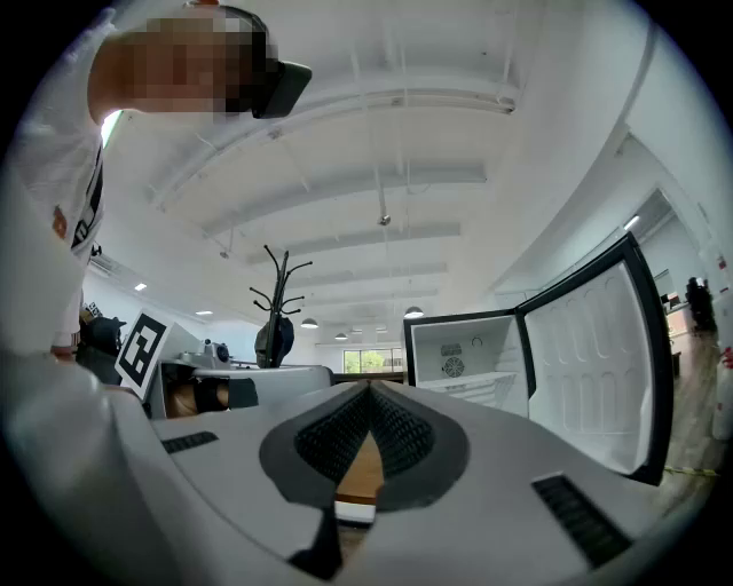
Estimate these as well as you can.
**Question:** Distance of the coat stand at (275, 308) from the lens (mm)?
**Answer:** 930 mm

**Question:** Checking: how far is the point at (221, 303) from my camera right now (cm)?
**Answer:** 505.2 cm

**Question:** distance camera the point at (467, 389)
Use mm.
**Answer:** 647 mm

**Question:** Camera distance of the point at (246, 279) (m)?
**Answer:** 4.503 m

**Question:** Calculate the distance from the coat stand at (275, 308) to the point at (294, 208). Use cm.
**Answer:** 273.1 cm

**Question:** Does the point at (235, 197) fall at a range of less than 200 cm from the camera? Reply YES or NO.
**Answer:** NO

